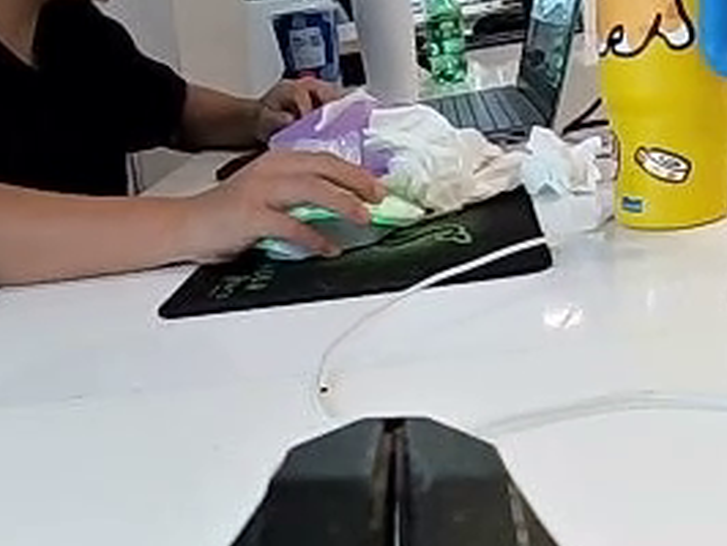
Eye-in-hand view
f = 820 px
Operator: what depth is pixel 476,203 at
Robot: The camera is 0.629 meters from pixel 476,203.
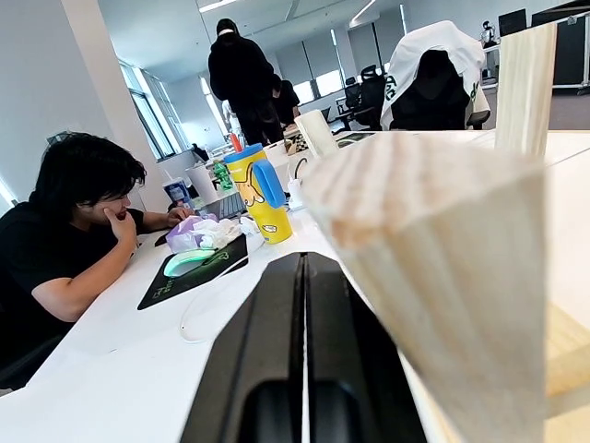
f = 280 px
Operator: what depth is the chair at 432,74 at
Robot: The camera is 1.507 meters from the chair at 432,74.
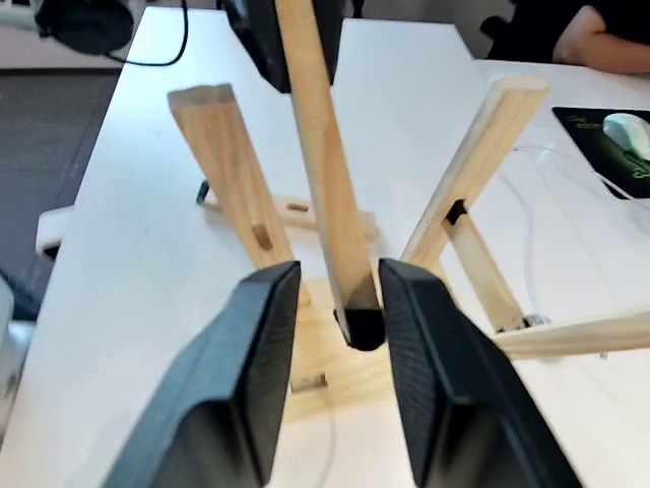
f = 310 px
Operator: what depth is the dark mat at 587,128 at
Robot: The camera is 0.599 meters from the dark mat at 587,128.
